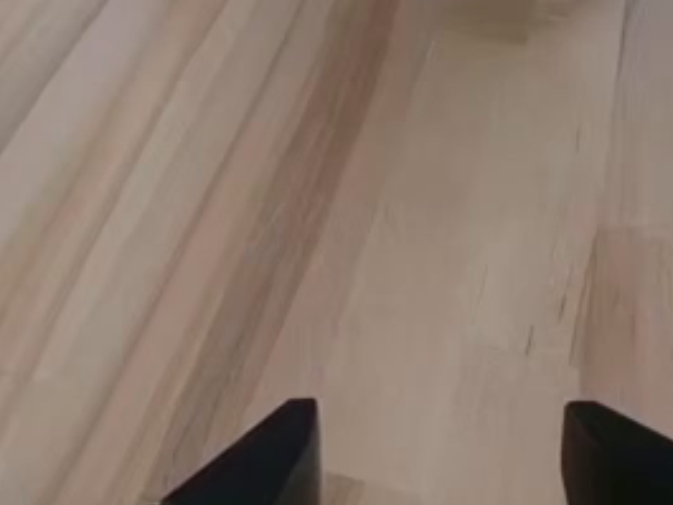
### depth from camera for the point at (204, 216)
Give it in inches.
Roughly 13.5 in.

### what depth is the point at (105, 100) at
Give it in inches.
Maybe 15.1 in.

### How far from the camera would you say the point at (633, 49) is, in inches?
It's about 16.5 in away.

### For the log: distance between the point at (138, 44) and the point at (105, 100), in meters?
I get 0.040 m.

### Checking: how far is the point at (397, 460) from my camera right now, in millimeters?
It's 283 mm away.

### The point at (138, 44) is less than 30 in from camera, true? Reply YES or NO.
YES

